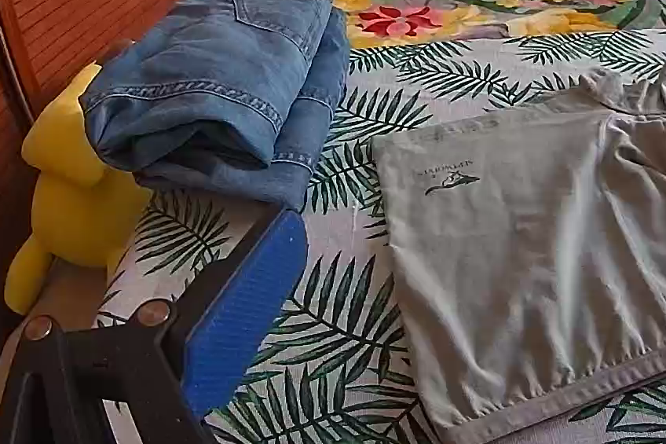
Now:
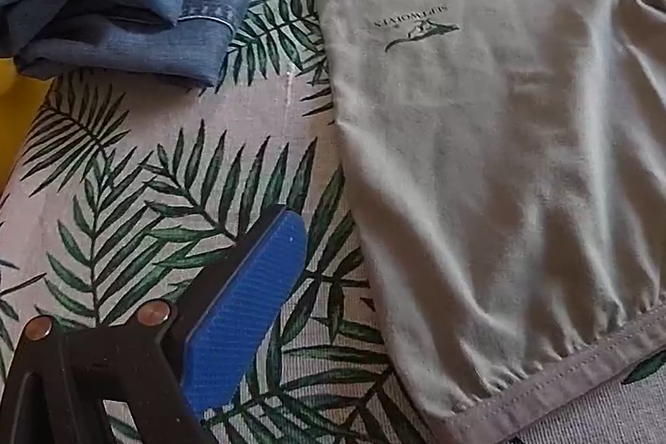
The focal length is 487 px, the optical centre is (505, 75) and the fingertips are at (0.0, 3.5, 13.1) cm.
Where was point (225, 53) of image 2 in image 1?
[306, 188]
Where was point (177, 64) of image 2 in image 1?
[271, 194]
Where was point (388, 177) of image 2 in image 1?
[424, 283]
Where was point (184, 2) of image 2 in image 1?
[275, 149]
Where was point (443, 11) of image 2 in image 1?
[469, 164]
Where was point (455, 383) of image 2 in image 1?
[456, 408]
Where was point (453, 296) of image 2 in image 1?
[461, 358]
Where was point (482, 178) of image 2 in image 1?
[488, 286]
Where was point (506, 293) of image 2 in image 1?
[495, 358]
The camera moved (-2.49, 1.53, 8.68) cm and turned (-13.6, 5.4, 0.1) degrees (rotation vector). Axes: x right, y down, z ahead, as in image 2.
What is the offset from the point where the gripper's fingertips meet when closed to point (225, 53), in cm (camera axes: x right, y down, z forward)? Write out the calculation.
Match in image 1: (306, 188)
Lens distortion: too large to triangulate
Depth by eye ≈ 20.7 cm
Right of the camera ≈ -13.5 cm
Down from the camera ≈ -1.0 cm
Offset = (right, down, depth) - fingertips = (-13.5, -1.0, 20.7) - (0.0, 3.5, 13.1) = (-13.5, -4.5, 7.6) cm
Between the fingers? no
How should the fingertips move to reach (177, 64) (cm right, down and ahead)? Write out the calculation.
Match in image 1: (271, 194)
Lens distortion: too large to triangulate
Depth by eye ≈ 17.9 cm
Right of the camera ≈ -14.4 cm
Down from the camera ≈ -0.5 cm
Offset = (right, down, depth) - fingertips = (-14.4, -0.5, 17.9) - (0.0, 3.5, 13.1) = (-14.4, -4.0, 4.8) cm
Between the fingers? no
